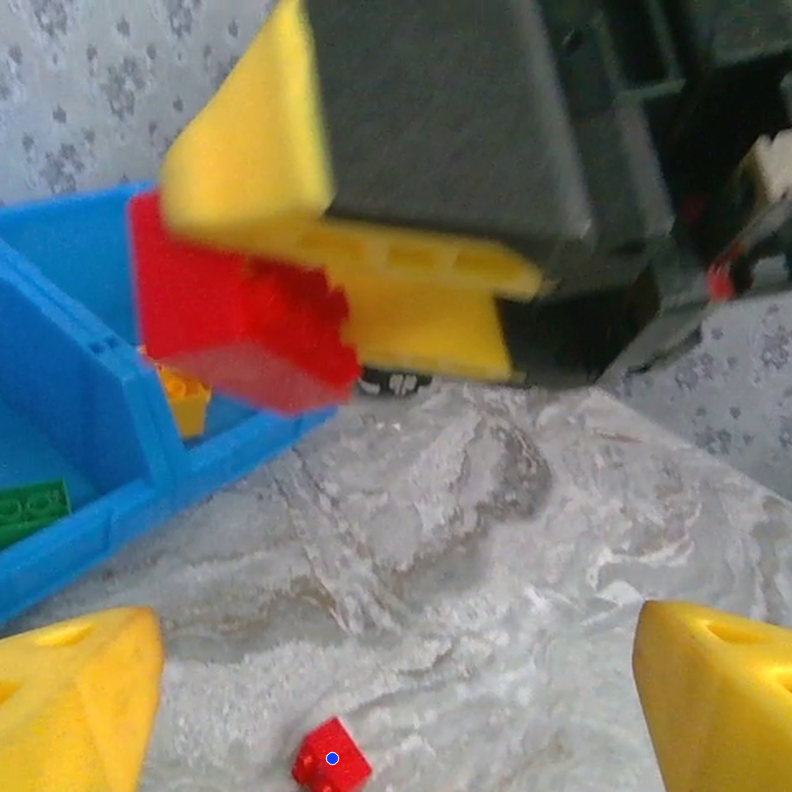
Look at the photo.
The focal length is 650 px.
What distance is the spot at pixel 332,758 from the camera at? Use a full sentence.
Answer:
The scene depth at the spot at pixel 332,758 is 303 mm.
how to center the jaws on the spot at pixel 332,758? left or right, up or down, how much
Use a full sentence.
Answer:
In the wrist camera view, aligning the jaws with the spot at pixel 332,758 takes a move of 28 mm to the left and 213 mm down.
